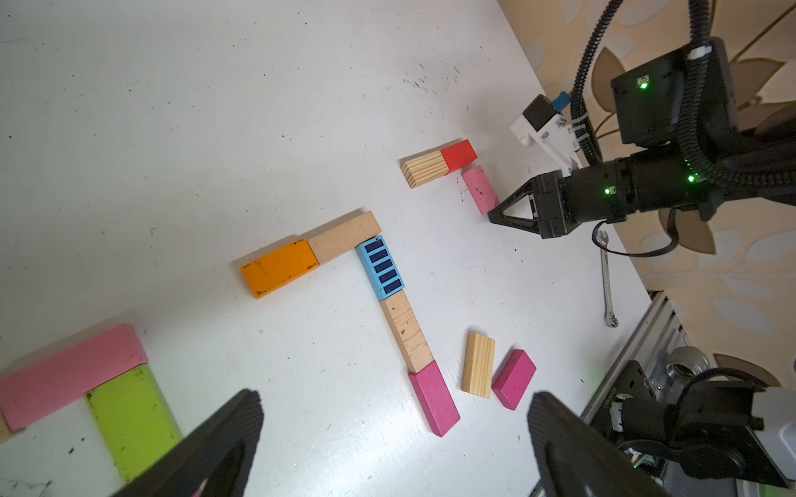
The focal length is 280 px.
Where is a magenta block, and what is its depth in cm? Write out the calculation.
Position in the image: (518, 371)
Endpoints: (501, 403), (526, 353)
Size in pixels = sqrt((526 - 501)^2 + (403 - 353)^2) = 56 px
Actual size: about 6.2 cm
Distance = focal length * actual size / size in pixels = 280 * 6.2 / 56 = 31.0 cm
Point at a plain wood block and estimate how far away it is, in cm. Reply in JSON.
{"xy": [479, 361], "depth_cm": 31.1}
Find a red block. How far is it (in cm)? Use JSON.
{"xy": [460, 154], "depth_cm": 37.9}
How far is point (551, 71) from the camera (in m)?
0.593
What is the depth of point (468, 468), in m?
0.282
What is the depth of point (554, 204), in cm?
30.5
